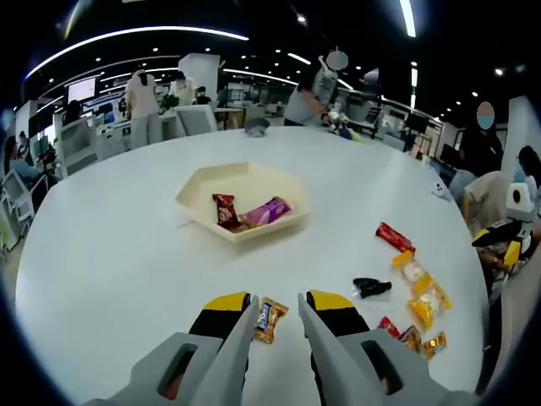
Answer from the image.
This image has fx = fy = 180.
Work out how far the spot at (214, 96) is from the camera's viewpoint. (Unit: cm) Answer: 411.0
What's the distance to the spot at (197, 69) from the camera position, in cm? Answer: 361.3
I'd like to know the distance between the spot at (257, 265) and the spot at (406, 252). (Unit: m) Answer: 0.218
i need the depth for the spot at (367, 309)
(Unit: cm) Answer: 15.5
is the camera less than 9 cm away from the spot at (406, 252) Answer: No.
